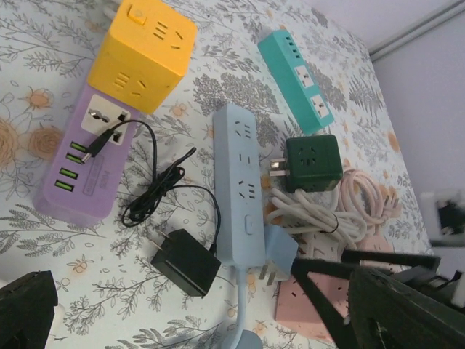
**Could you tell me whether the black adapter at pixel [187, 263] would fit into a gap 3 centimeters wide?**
Nope

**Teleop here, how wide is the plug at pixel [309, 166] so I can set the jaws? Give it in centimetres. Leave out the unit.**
8.3

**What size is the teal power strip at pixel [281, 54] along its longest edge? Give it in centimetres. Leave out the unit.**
15.3

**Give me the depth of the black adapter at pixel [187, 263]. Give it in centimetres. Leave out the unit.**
25.7

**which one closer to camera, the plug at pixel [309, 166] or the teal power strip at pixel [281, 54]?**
plug

